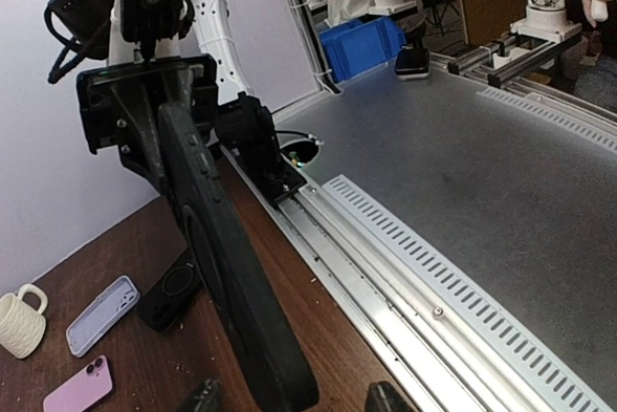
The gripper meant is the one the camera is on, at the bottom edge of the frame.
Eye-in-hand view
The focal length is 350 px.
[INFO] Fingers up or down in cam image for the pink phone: down
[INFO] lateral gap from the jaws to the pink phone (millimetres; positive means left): 282
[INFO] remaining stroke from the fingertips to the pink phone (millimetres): 197
